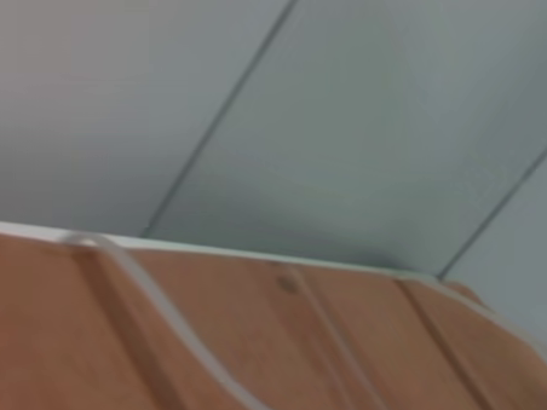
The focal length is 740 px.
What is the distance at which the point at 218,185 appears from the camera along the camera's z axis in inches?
27.14

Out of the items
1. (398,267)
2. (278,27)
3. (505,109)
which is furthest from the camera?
(398,267)

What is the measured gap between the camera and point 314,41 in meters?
0.634

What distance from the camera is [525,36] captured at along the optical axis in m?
0.737

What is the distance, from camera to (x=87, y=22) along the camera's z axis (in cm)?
53.2

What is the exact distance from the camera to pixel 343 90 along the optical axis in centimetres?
68.0

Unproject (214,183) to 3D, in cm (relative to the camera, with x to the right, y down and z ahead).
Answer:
(-5.4, -2.0, 68.5)

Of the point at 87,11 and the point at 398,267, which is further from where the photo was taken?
the point at 398,267

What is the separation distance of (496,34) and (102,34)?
38.7 cm

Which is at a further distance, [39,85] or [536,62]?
[536,62]

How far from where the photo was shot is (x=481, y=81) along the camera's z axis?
0.751 metres

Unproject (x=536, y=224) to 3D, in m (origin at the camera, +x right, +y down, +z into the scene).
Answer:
(0.313, 0.023, 0.872)

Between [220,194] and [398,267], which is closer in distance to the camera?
[220,194]

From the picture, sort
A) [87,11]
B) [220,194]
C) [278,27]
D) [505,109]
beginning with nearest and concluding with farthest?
[87,11] < [278,27] < [220,194] < [505,109]

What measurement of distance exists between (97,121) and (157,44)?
78mm

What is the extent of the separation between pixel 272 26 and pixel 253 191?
173mm

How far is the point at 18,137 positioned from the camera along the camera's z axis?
564mm

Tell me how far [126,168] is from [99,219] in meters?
0.055

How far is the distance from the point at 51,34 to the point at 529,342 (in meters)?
0.629

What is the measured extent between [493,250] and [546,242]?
6.9 centimetres

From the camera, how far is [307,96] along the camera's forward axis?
26.30 inches

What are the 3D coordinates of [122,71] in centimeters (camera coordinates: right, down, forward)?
(-11.5, -10.2, 56.8)

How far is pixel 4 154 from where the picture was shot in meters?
0.567
